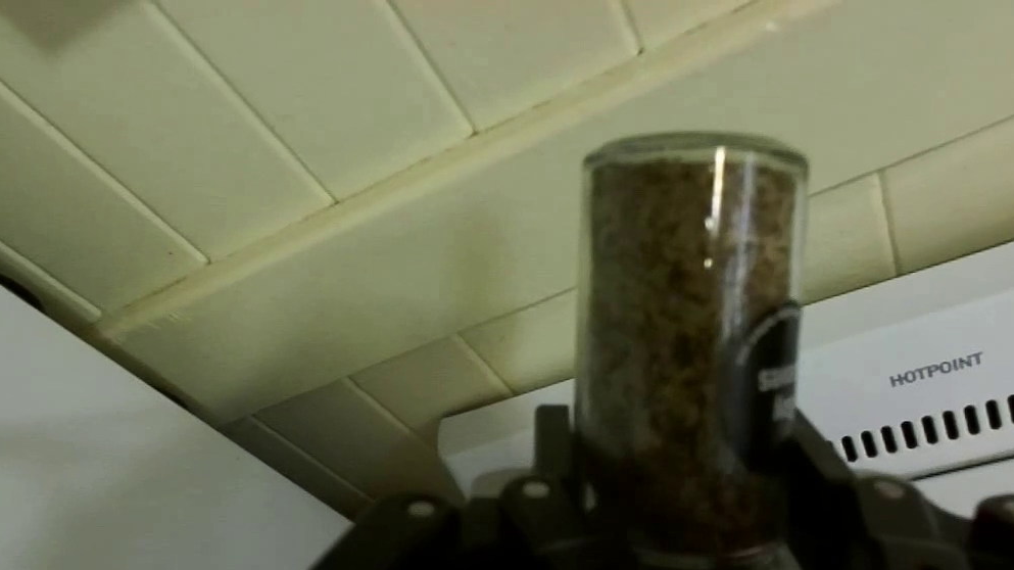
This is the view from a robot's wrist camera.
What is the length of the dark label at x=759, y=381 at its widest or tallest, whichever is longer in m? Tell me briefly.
My estimate is 0.027 m.

